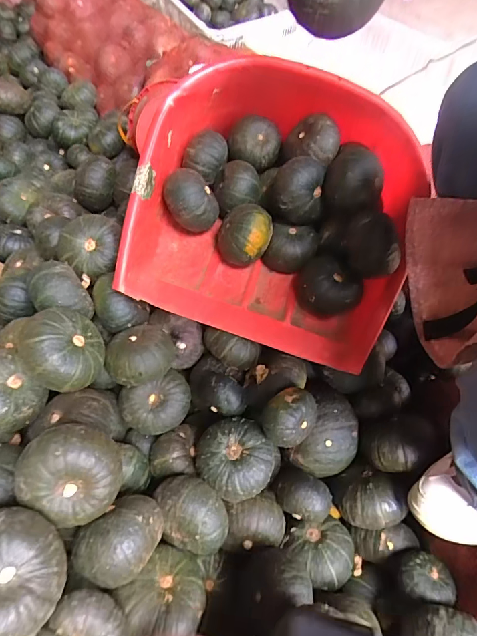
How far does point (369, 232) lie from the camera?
579 millimetres

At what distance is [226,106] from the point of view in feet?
2.321

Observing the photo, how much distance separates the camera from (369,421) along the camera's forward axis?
636 mm

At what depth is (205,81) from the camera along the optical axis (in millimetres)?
640

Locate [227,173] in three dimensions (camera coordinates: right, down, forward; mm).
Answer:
(-19, -255, 699)

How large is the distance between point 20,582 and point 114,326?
34.8 centimetres

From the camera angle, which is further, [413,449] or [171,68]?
[171,68]

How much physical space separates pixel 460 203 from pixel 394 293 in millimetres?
186

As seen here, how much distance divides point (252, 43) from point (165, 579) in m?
1.592

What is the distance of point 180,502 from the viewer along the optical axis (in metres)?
0.514

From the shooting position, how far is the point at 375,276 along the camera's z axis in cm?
61.2

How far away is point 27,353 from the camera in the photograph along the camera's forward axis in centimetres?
50.1

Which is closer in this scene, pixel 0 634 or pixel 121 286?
pixel 0 634

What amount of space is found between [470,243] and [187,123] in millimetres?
489

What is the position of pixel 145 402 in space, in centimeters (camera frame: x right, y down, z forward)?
(-14.2, 12.9, 60.7)

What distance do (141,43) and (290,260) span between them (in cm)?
107.3

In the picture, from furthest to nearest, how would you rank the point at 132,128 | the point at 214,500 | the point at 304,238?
the point at 132,128 → the point at 304,238 → the point at 214,500

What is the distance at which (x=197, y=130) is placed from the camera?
720 mm

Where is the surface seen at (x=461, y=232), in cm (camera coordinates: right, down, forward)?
(27.5, -10.5, 49.0)

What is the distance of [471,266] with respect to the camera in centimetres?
51.2

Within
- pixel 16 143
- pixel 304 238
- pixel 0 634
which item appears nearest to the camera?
pixel 0 634

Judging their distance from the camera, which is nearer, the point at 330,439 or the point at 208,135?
the point at 330,439

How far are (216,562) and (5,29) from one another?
2.292 metres
